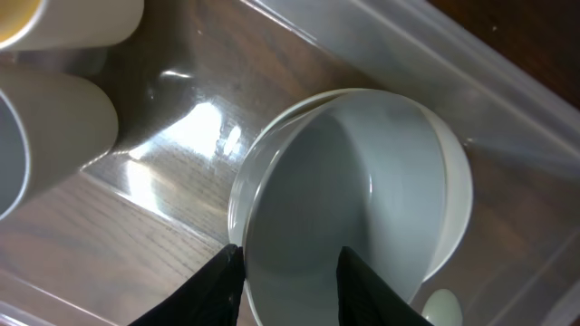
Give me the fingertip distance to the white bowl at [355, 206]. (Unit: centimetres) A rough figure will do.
10 cm.
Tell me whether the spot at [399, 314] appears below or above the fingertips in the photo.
Below.
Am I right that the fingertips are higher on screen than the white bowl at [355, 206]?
No.
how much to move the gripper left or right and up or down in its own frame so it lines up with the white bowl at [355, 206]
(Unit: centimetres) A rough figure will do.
4 cm to the right / 3 cm down.
